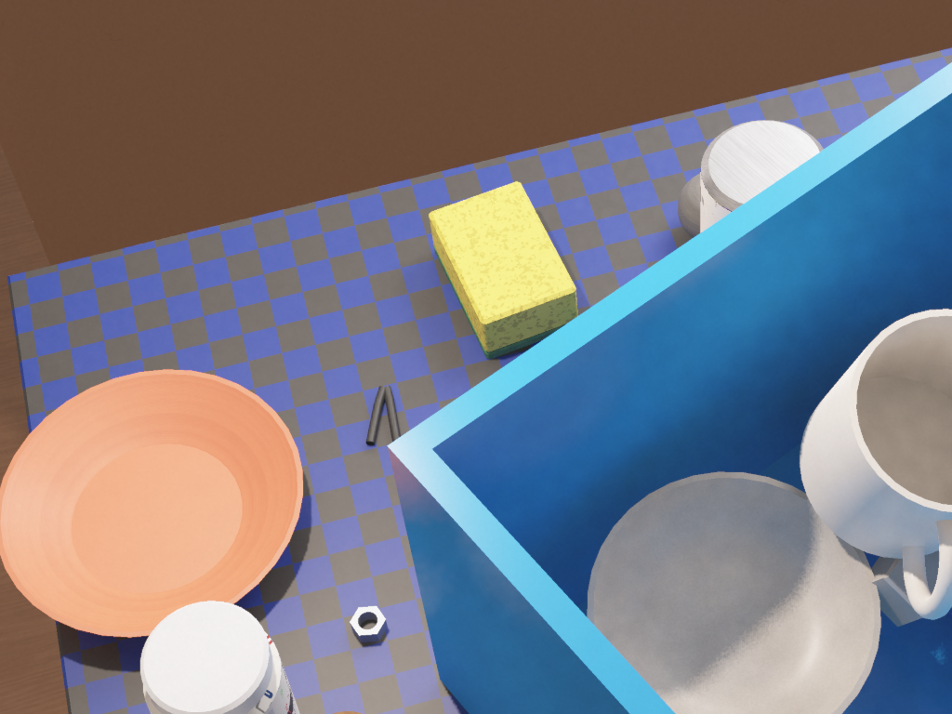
Prompt: Please determine how far apart the nut at (366, 615) and the mug at (902, 448) are. Tell me briefly.
Response: Approximately 291 millimeters.

Prompt: Please determine how far apart the bowl at (736, 599) and the plate at (149, 500) are. Tell me briefly.
Response: Approximately 335 millimeters.

Prompt: Please determine how far apart the spot at pixel (127, 299) and the spot at pixel (202, 129) are. Tell me briefly.
Response: Approximately 285 millimeters.

Prompt: Please determine how far apart the spot at pixel (52, 626) and the spot at pixel (19, 392) are. Tell me briefly.
Response: Approximately 303 millimeters.

